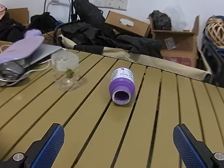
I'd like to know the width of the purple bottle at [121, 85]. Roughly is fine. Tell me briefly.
Approximately 0.06 metres.
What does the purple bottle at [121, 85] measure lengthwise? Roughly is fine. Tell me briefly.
Probably 0.10 metres.
